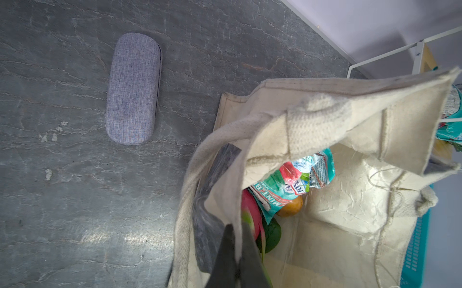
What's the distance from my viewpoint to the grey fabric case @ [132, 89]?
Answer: Along the camera's viewing axis, the grey fabric case @ [132, 89] is 9.4 in out.
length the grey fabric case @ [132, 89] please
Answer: The estimate for the length of the grey fabric case @ [132, 89] is 6.3 in.
